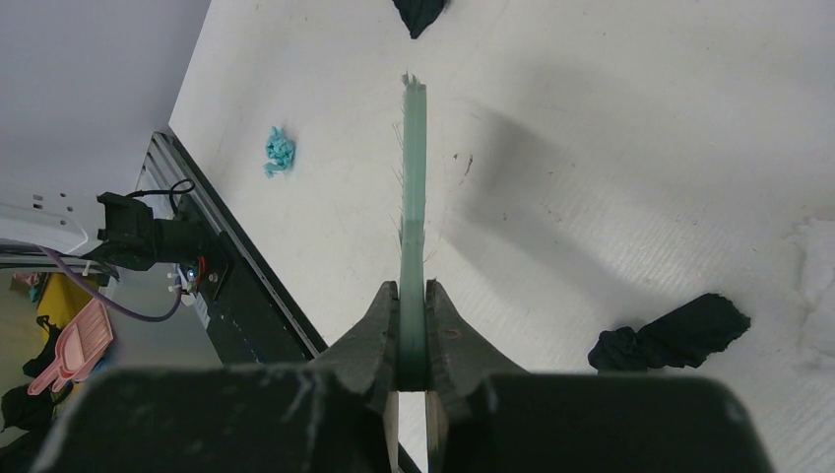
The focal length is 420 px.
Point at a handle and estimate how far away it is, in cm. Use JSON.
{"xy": [50, 373], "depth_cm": 84.4}
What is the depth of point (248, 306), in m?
0.54
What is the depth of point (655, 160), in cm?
26.4
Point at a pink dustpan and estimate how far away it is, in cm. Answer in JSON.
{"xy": [85, 339], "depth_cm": 84.8}
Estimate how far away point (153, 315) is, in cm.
71.9
